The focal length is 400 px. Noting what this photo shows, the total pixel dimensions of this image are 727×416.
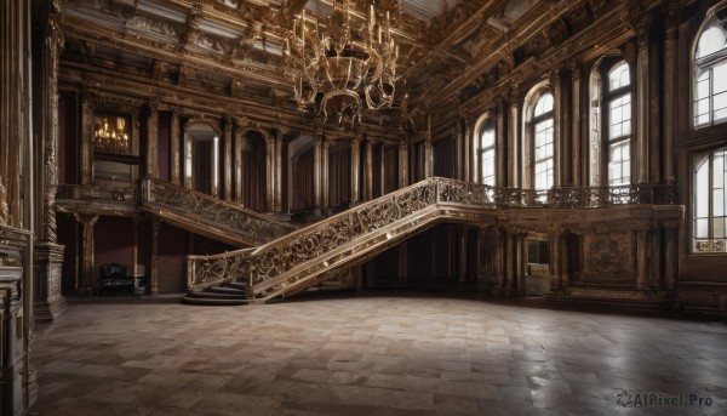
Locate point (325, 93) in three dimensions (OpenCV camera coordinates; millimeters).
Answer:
(-703, -2097, 7344)

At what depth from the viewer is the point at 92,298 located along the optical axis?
1039 centimetres

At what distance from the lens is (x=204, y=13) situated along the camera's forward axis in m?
9.97

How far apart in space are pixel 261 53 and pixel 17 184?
10.4 meters

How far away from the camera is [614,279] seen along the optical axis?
880cm

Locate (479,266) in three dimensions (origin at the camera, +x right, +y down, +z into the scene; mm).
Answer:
(3540, 1779, 12203)

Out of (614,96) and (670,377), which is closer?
(670,377)

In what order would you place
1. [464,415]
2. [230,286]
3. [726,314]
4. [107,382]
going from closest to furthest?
[464,415], [107,382], [726,314], [230,286]

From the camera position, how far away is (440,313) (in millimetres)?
7594

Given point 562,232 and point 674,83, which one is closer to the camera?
point 674,83

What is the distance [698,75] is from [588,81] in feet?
7.33

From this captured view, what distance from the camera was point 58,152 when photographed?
444 inches

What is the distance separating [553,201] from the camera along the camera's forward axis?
386 inches

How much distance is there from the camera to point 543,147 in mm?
11297

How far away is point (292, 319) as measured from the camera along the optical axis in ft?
22.0

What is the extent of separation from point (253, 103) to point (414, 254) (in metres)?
7.88

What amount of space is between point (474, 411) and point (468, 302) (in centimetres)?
680

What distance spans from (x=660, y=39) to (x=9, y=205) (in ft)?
35.9

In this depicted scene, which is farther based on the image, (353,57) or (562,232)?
(562,232)

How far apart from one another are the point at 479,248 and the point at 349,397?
9.65m

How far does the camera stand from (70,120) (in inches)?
453

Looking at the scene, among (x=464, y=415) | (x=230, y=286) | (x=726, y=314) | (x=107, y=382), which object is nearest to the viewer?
(x=464, y=415)

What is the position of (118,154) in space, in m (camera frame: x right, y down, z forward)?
(-7.54, -1.64, 12.27)
